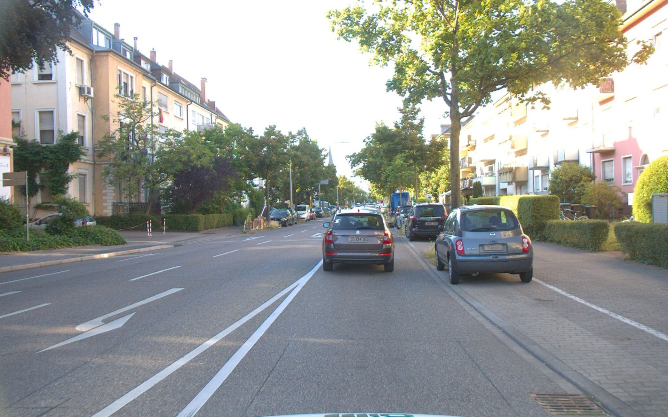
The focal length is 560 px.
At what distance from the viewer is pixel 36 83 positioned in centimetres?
3533

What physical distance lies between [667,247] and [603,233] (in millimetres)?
4485

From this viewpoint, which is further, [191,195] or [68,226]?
[191,195]

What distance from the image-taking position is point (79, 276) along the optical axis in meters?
13.8

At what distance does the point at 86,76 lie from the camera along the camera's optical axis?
3792cm

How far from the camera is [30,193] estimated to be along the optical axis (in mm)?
35213

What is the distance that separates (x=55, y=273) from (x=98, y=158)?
25.5 meters

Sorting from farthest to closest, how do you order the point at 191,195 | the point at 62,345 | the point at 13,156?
the point at 191,195
the point at 13,156
the point at 62,345

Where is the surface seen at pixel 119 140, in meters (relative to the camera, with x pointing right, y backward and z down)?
(-13.95, -35.69, -3.89)

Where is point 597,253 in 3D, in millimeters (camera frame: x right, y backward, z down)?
(7377, -16082, 1322)

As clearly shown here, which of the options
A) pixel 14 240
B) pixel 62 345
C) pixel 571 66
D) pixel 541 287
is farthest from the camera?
pixel 14 240

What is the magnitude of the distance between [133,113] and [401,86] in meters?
22.1

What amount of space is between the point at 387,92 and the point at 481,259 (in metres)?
9.90

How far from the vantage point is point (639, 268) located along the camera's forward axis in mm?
12620

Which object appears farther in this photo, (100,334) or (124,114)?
(124,114)

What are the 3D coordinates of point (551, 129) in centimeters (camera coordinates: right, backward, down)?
(1653, -4383, -560)

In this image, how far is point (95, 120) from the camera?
127 ft

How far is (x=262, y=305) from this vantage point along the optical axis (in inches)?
345

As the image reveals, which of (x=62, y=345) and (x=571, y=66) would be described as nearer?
(x=62, y=345)

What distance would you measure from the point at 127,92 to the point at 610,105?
33072 mm

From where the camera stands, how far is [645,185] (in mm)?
23186

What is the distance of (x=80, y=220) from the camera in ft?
81.7

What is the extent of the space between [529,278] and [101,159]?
34231 mm
